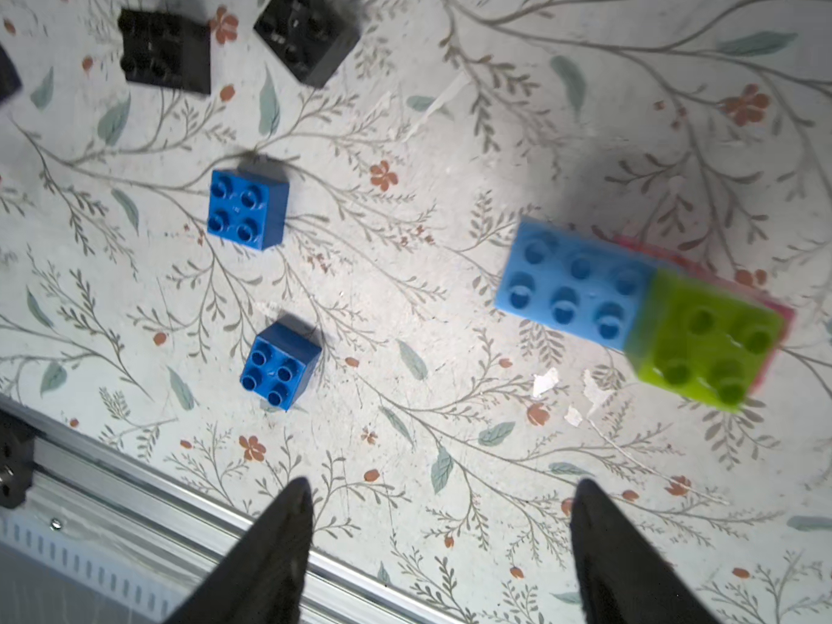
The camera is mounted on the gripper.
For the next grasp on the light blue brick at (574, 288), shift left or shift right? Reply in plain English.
Right!
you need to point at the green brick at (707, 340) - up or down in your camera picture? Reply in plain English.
That's a move up.
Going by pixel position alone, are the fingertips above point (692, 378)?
No.
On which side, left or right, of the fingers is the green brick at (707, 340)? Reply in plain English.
Right!
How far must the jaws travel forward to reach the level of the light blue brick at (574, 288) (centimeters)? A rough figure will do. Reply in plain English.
About 6 centimetres along the axis.
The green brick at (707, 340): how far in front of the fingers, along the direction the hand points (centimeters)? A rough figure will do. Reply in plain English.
Something like 4 centimetres.
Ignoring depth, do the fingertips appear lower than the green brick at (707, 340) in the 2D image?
Yes.
